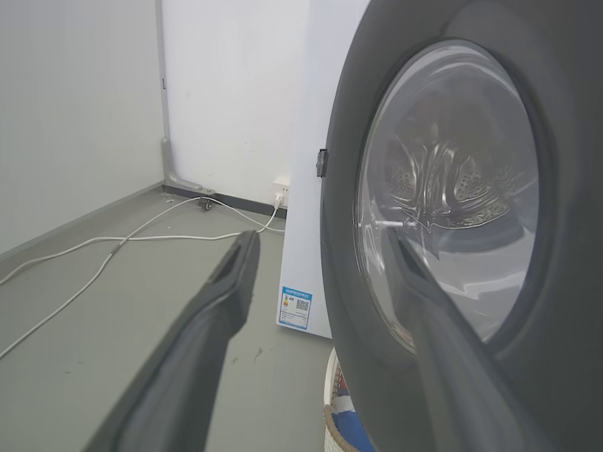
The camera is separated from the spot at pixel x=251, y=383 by 66.9 cm.
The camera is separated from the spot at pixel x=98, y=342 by 73.6 cm.
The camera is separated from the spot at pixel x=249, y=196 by 136.2 cm.
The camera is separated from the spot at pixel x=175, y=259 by 102.1 cm.
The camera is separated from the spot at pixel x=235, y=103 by 117.0 cm.
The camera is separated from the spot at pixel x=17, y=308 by 79.8 cm.
